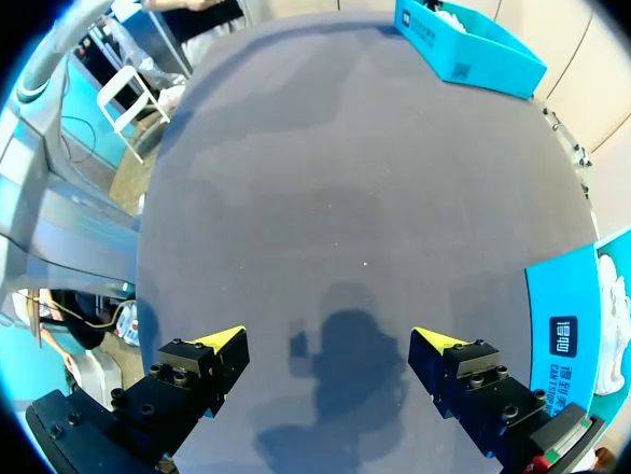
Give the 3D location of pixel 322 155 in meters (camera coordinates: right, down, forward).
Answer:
(0.009, -0.121, 0.322)

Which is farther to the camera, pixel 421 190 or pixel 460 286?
pixel 421 190

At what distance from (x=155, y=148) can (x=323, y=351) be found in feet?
7.118

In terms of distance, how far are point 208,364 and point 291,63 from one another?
580 millimetres

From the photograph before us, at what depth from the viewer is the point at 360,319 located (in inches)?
9.88

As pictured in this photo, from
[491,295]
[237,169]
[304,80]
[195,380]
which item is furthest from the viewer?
[304,80]

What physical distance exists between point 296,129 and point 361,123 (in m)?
0.106

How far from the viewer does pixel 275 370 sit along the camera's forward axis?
0.246m

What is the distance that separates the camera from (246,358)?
10.6 cm

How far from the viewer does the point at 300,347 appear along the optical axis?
0.251 m

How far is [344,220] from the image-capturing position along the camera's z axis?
0.947ft

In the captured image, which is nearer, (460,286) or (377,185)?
(460,286)

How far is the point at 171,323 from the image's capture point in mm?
283

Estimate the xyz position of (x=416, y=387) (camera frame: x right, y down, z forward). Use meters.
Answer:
(0.122, 0.185, 0.214)

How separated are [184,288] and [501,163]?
0.556m

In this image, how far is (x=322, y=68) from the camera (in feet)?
1.300

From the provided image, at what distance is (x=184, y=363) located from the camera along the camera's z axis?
0.064 m

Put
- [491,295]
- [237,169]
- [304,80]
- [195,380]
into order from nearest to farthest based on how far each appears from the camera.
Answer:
[195,380]
[491,295]
[237,169]
[304,80]

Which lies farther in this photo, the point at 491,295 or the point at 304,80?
the point at 304,80

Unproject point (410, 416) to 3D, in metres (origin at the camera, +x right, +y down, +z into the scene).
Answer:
(0.118, 0.227, 0.202)

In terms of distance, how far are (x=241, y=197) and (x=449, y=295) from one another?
0.317 meters

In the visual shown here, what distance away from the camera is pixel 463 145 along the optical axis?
0.974 ft

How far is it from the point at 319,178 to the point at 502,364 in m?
0.380
